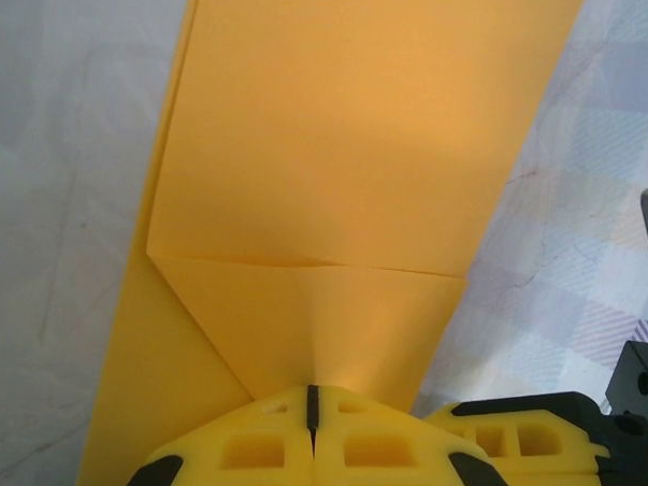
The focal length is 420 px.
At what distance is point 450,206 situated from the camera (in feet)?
0.360

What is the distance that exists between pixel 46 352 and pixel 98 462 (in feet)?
0.073

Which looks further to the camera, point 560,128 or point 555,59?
point 560,128

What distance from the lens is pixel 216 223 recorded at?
0.211 ft

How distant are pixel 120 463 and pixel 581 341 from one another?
329 millimetres

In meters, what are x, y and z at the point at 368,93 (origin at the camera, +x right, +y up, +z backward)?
(0.008, 0.027, -0.078)

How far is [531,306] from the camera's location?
19.2cm

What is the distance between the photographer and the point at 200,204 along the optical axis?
6.2cm

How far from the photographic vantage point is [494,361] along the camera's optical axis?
0.595 feet

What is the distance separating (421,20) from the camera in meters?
0.081

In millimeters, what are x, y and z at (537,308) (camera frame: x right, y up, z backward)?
(100, -31, -200)

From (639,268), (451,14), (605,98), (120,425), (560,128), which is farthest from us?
(639,268)

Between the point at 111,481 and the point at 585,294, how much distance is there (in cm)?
28.0

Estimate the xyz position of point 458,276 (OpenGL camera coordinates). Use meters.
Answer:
(0.039, -0.010, -0.125)

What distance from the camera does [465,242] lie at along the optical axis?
0.122 metres

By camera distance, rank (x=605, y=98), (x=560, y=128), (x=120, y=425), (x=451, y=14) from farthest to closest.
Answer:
(x=605, y=98), (x=560, y=128), (x=451, y=14), (x=120, y=425)

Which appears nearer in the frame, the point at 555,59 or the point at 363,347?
the point at 363,347

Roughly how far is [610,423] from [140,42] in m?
0.134

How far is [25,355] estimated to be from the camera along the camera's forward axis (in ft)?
0.166

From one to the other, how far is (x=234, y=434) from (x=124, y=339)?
24 mm

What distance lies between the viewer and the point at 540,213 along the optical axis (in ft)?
0.529

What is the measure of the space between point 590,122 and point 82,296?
0.186m

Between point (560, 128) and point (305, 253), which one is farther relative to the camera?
point (560, 128)
